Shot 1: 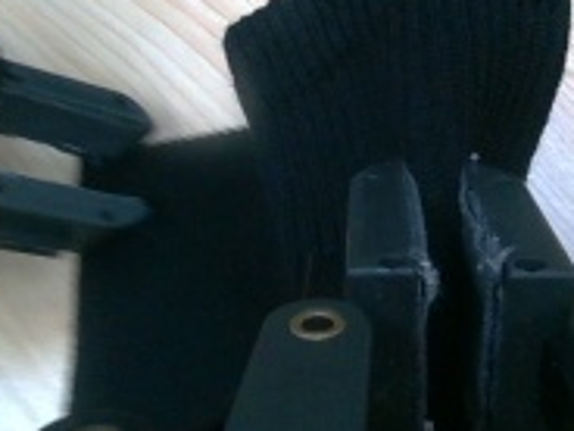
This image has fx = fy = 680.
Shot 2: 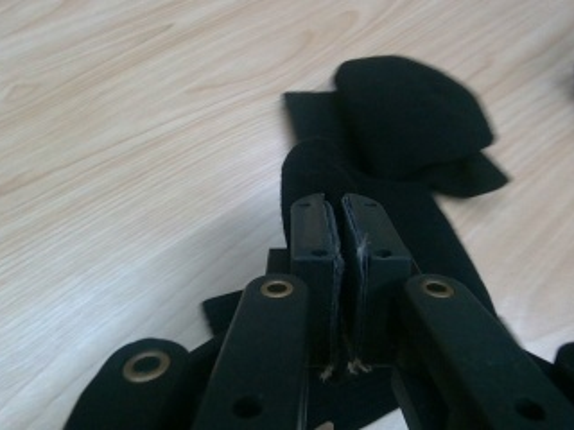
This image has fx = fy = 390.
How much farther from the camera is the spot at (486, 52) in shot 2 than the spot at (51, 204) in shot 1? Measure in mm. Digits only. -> 104
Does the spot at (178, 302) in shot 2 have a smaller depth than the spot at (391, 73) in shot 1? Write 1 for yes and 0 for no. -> 0
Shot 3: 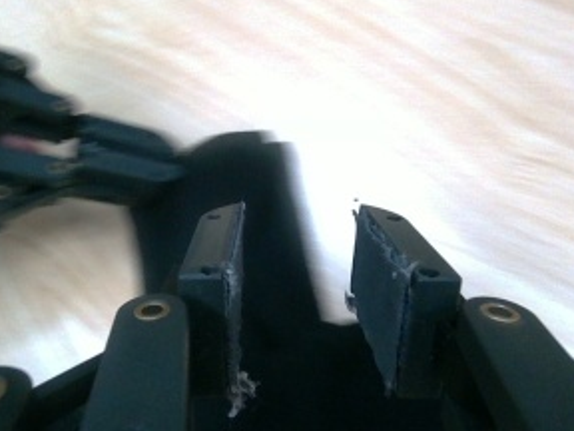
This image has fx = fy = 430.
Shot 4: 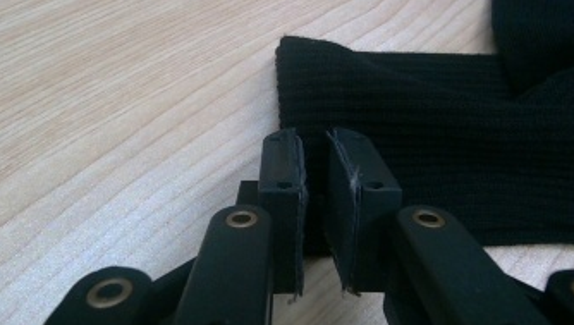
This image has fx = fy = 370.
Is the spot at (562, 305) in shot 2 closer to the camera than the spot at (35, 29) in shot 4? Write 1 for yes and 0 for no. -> 0
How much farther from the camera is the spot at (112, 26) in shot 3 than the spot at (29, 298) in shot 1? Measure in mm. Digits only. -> 54
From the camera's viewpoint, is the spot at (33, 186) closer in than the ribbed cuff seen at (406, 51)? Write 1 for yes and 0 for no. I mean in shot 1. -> 0
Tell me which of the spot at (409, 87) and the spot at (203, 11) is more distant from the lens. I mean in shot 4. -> spot at (203, 11)
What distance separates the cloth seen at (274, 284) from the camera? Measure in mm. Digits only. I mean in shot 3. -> 168
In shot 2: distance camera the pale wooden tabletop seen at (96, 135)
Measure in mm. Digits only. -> 219
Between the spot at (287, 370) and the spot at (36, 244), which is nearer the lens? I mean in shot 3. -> spot at (287, 370)
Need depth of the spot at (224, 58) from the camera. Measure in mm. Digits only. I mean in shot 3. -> 231
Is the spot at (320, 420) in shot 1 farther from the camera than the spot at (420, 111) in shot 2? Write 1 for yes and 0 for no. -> 0
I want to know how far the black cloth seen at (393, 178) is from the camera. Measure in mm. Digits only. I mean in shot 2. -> 202
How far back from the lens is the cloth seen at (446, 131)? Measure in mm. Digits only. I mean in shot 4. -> 105
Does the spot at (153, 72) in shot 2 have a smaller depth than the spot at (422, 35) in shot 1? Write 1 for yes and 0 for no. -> 0
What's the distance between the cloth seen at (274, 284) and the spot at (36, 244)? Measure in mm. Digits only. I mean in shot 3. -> 113
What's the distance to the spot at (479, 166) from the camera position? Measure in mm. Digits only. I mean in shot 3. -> 188
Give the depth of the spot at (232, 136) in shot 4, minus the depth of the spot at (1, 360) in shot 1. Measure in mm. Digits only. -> -67
